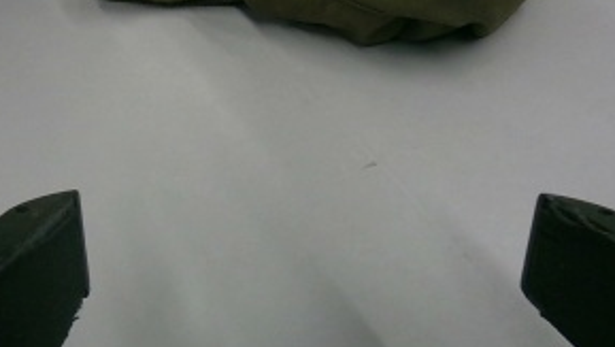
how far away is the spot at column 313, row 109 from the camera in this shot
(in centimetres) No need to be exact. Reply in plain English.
From the lens, the spot at column 313, row 109 is about 18 cm away.
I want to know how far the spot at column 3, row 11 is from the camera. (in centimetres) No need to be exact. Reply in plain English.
Relative to the camera, the spot at column 3, row 11 sits at a depth of 20 cm.
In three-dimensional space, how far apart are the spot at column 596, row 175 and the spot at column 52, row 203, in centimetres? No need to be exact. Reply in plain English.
Measured point to point, the spot at column 596, row 175 and the spot at column 52, row 203 are 18 cm apart.
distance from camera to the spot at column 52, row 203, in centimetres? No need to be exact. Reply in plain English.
Seen from the camera, the spot at column 52, row 203 lies at a depth of 8 cm.
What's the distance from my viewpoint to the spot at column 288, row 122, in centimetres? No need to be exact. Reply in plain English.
From the lens, the spot at column 288, row 122 is about 18 cm away.
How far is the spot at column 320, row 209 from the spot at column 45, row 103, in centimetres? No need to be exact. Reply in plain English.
The real-world distance between the spot at column 320, row 209 and the spot at column 45, row 103 is approximately 11 cm.
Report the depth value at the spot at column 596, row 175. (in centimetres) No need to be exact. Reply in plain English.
The camera is separated from the spot at column 596, row 175 by 18 cm.
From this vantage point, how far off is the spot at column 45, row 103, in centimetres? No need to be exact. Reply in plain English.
The camera is separated from the spot at column 45, row 103 by 17 cm.
